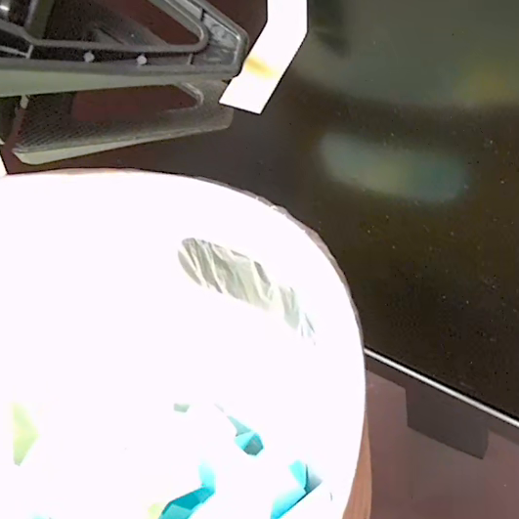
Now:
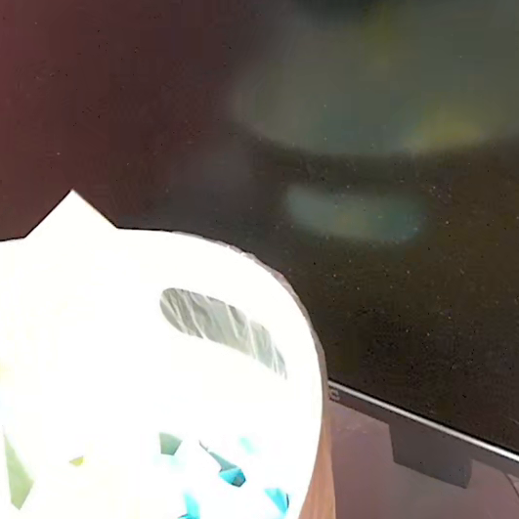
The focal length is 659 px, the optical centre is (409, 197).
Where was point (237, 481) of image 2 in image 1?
[254, 448]
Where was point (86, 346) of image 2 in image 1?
[97, 293]
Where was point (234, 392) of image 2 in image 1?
[254, 353]
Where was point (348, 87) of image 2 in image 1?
[401, 27]
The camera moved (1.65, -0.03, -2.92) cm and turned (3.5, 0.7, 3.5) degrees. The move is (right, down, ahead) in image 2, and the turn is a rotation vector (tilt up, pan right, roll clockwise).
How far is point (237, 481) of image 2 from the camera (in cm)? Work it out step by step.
Same point in image 1: (254, 448)
Lens distortion: small, but non-square pixels can throw off triangulation
Estimated depth ≈ 31.8 cm
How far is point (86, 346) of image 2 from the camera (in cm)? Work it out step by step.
Same point in image 1: (97, 293)
Lens distortion: small, but non-square pixels can throw off triangulation
Estimated depth ≈ 33.9 cm
